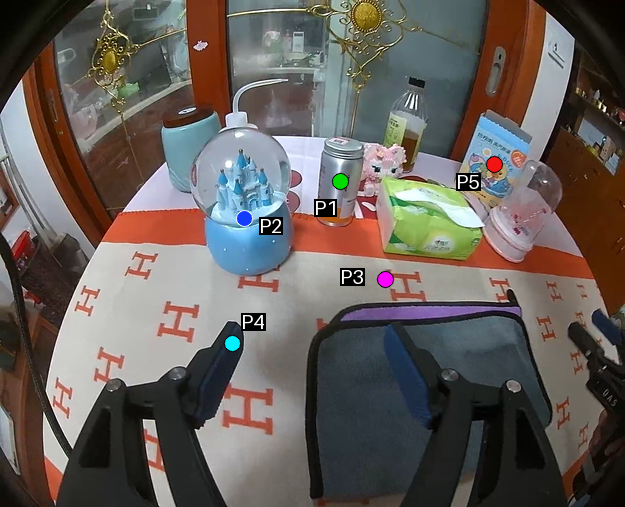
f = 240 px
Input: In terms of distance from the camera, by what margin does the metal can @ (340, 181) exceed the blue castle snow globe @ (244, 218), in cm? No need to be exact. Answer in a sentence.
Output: The camera's distance to the metal can @ (340, 181) is greater than its distance to the blue castle snow globe @ (244, 218) by 6 centimetres.
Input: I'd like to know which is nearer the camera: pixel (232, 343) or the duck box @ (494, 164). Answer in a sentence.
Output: Of the two, pixel (232, 343) and the duck box @ (494, 164), the one nearest the camera is pixel (232, 343).
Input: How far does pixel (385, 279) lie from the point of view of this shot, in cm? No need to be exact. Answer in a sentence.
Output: The camera sees pixel (385, 279) at a depth of 28 centimetres.
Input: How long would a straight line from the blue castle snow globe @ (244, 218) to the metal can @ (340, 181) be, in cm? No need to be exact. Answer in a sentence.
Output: The estimated distance from the metal can @ (340, 181) to the blue castle snow globe @ (244, 218) is 13 centimetres.
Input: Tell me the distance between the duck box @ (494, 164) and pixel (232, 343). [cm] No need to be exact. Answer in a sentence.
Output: The actual distance between the duck box @ (494, 164) and pixel (232, 343) is close to 54 centimetres.
